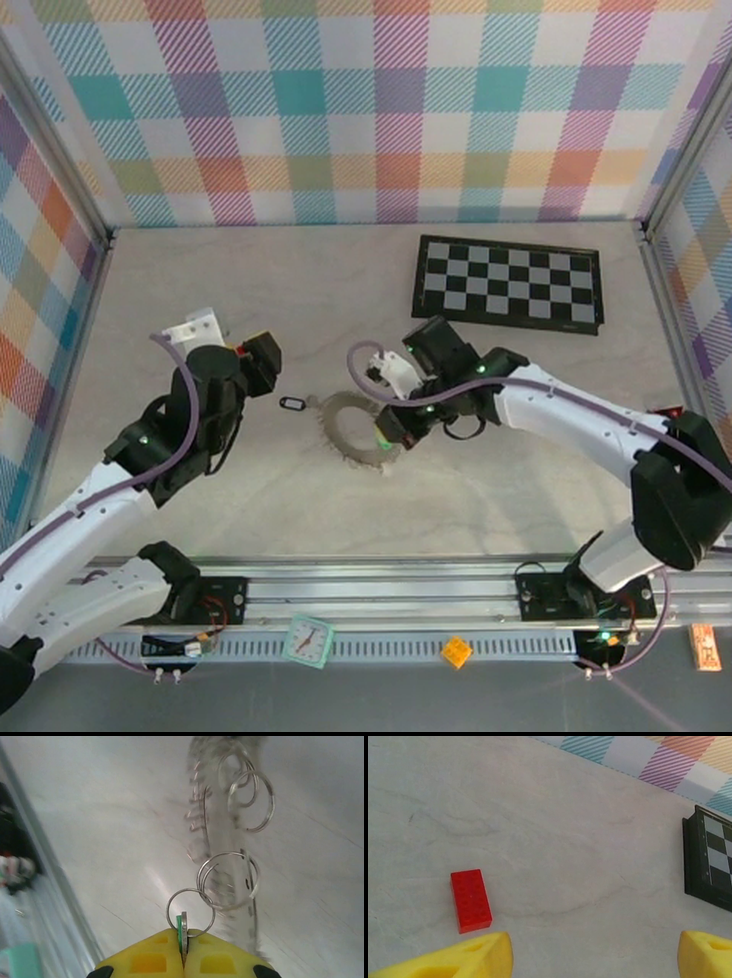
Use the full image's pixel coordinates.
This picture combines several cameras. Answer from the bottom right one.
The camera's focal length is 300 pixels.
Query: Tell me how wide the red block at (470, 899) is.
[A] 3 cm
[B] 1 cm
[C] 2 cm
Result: [A] 3 cm
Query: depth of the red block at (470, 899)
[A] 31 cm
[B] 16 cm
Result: [A] 31 cm
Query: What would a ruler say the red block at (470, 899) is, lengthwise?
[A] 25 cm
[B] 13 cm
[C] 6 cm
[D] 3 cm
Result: [C] 6 cm
